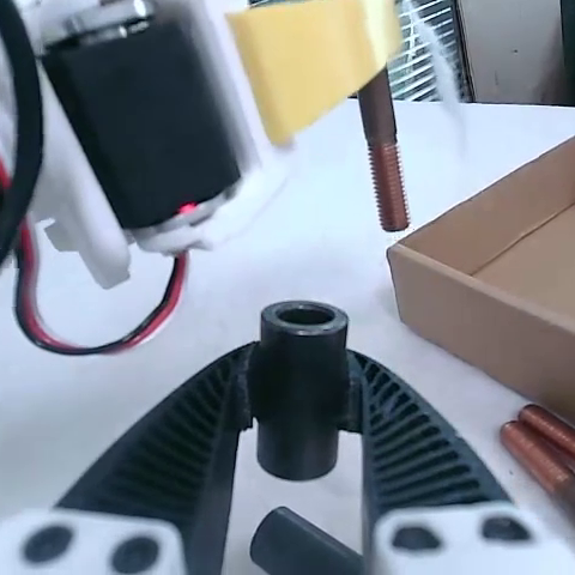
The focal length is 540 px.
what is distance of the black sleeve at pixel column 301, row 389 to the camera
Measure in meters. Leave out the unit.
0.114
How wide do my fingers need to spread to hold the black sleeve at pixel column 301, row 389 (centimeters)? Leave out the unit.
2.2
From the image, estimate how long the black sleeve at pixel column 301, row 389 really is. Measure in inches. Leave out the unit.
1.6
